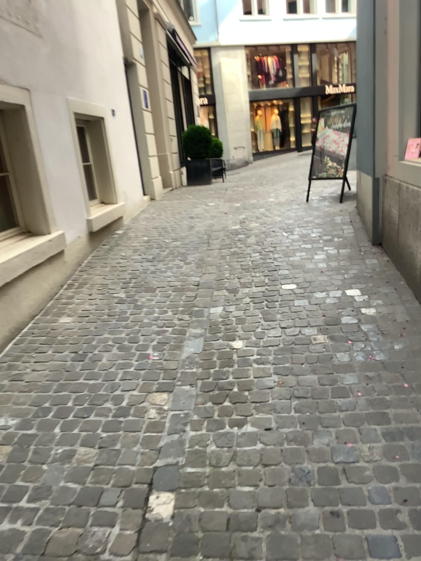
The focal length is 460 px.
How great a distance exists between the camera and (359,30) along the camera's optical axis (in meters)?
4.14

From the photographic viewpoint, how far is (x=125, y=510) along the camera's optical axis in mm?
1746

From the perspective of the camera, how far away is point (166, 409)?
229cm

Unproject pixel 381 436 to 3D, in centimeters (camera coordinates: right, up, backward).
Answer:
(71, -67, -192)

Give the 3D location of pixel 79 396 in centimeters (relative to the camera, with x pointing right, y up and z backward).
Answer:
(-69, -64, -244)

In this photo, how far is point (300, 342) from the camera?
9.00ft

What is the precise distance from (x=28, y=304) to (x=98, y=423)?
4.81ft

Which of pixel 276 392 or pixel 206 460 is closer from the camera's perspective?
pixel 206 460

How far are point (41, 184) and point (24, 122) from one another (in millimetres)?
501

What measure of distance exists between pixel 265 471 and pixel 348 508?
34 centimetres

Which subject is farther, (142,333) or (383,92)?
(383,92)

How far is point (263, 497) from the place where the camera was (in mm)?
1722

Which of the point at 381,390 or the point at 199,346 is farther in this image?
the point at 199,346

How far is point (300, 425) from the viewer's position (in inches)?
81.1

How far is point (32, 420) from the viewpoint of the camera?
89.6 inches

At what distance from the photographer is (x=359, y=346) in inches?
102

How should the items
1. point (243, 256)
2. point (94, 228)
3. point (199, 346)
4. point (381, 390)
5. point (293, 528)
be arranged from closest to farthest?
point (293, 528), point (381, 390), point (199, 346), point (243, 256), point (94, 228)

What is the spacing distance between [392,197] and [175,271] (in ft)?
6.19

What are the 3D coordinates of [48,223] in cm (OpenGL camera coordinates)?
(-136, 43, -390)

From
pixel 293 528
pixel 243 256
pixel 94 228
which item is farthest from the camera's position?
pixel 94 228

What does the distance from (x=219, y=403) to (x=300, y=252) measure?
2.23m

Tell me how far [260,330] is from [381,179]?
187 cm

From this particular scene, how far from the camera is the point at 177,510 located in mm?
1719
